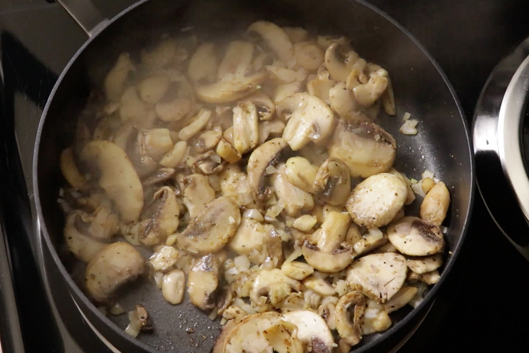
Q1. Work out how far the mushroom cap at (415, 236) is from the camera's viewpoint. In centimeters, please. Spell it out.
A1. Forty-two centimetres.

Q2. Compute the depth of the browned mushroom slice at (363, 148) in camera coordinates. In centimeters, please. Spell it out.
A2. Forty-five centimetres.

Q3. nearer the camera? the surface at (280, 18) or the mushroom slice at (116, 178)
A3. The mushroom slice at (116, 178).

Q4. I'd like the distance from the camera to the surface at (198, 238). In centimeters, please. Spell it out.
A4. Forty-two centimetres.

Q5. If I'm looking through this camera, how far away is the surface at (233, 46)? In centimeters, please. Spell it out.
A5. Forty-nine centimetres.

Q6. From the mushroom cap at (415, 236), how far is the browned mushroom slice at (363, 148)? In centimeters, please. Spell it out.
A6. Six centimetres.

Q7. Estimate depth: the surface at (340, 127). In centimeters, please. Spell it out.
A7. Forty-six centimetres.

